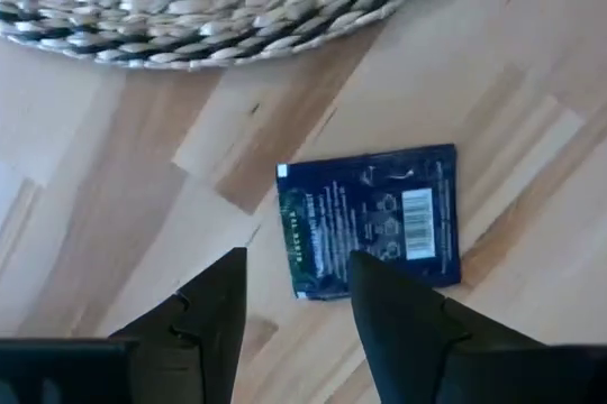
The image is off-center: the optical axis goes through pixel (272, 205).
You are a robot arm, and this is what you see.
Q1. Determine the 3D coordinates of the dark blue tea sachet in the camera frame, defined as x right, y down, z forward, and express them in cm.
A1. (4.5, 0.8, 16.1)

